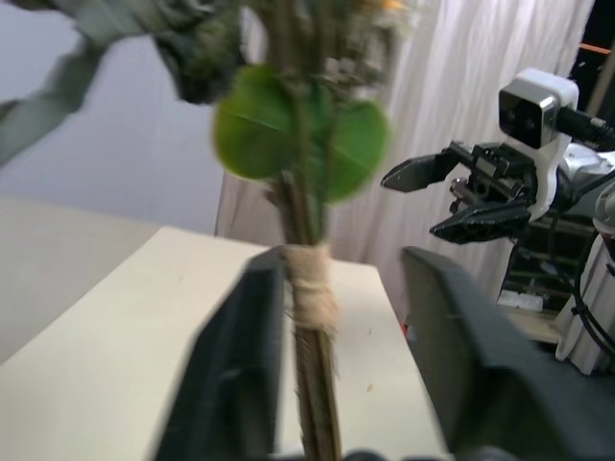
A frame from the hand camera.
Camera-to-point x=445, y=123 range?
117.0 cm
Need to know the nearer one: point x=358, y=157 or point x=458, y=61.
point x=358, y=157
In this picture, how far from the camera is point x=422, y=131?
117.0 cm
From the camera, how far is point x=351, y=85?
9.9 cm
